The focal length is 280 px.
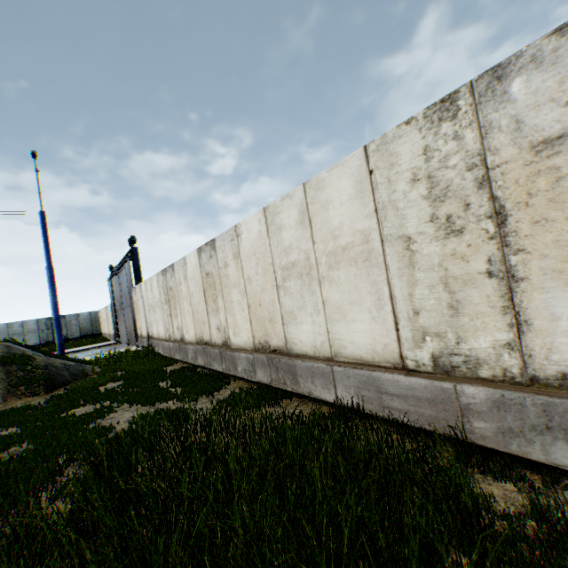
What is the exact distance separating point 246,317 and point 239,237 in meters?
1.86

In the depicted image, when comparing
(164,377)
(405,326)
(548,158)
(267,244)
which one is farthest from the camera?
(164,377)

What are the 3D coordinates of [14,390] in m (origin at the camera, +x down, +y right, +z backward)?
(3.33, -8.46, -8.92)

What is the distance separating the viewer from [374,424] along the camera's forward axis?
12.5 ft

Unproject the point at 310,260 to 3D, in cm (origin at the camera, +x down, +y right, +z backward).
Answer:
(-39, 44, -475)

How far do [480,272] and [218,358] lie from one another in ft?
22.4

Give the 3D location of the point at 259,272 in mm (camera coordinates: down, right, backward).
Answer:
(-253, -515, -5996)

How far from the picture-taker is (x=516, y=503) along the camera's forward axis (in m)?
2.40

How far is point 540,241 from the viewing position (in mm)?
2473

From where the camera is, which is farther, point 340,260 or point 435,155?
point 340,260

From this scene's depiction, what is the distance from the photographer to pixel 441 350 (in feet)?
10.6

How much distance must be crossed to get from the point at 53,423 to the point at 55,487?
3084 millimetres

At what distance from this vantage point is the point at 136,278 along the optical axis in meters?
17.3

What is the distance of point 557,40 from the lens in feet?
7.43

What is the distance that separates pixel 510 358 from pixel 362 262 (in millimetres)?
1919

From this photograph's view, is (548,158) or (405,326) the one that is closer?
(548,158)

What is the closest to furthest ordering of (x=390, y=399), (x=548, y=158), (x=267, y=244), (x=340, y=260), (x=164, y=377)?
1. (x=548, y=158)
2. (x=390, y=399)
3. (x=340, y=260)
4. (x=267, y=244)
5. (x=164, y=377)

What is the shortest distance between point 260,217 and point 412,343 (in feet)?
12.1

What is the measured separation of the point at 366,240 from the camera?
3859 millimetres

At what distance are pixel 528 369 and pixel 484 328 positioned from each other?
48cm

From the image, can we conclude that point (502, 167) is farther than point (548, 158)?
Yes

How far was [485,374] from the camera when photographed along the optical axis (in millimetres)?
2906

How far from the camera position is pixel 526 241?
8.34 feet
